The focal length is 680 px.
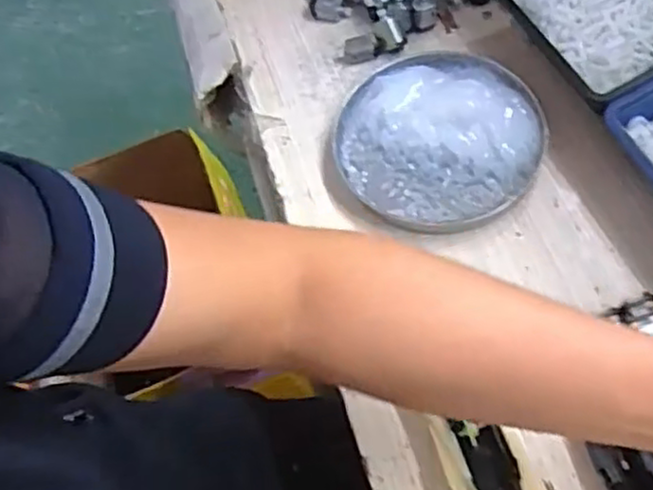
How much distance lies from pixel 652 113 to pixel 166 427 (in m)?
0.39

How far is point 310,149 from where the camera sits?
0.50 m

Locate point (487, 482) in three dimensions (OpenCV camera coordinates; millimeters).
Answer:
(84, 120, 361)

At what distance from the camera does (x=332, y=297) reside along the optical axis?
300 mm

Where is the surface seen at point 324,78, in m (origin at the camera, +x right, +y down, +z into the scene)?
(-0.001, -0.130, 0.527)

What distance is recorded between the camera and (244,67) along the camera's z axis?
548 millimetres

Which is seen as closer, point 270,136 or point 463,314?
point 463,314

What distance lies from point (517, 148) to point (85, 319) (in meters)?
0.31

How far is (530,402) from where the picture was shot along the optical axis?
0.28m

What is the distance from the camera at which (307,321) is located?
0.986ft

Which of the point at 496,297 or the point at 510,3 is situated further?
the point at 510,3

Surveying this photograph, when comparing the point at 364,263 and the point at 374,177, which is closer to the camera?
the point at 364,263

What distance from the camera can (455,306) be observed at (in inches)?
11.36

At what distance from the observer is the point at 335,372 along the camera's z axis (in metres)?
0.31

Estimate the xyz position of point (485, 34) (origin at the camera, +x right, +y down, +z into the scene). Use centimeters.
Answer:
(13.1, -17.3, 53.2)

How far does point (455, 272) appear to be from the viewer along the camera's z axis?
296mm

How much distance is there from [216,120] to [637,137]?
0.34 metres

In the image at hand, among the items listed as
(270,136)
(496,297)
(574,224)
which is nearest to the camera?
(496,297)

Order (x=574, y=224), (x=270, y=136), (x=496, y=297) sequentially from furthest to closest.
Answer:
1. (x=270, y=136)
2. (x=574, y=224)
3. (x=496, y=297)

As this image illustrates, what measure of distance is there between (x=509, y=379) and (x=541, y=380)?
13mm

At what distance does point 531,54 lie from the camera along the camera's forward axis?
51.9cm

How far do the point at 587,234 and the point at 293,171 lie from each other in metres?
0.21

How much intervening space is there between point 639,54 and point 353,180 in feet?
0.75
